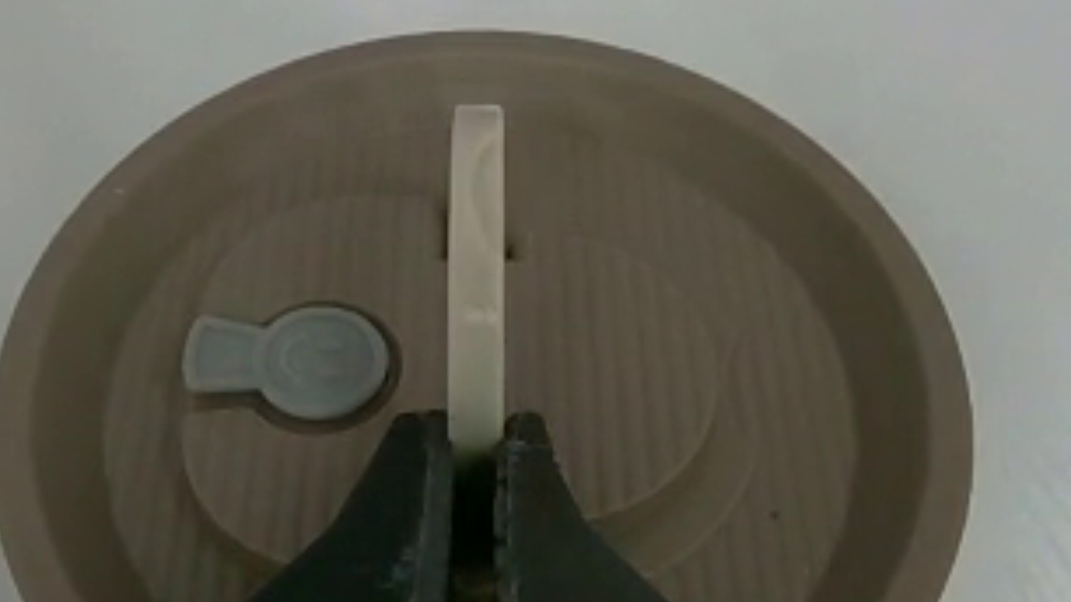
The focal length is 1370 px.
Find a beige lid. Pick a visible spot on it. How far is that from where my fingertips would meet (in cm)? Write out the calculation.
Where the fingertips would meet: pixel (467, 451), depth ≈ 14.9 cm
Beige lid: pixel (733, 341), depth ≈ 16.7 cm
Ahead = object depth − fingertip depth = 16.7 − 14.9 = 1.8 cm
Right of the fingertips ≈ 3.3 cm
Down from the fingertips ≈ -1.1 cm
Straight-line distance = √(ahead² + right² + down²) = √(1.8² + 3.3² + (-1.1)²) = 3.9 cm
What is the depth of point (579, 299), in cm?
16.7
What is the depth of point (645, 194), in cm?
17.9
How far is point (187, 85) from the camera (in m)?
0.29
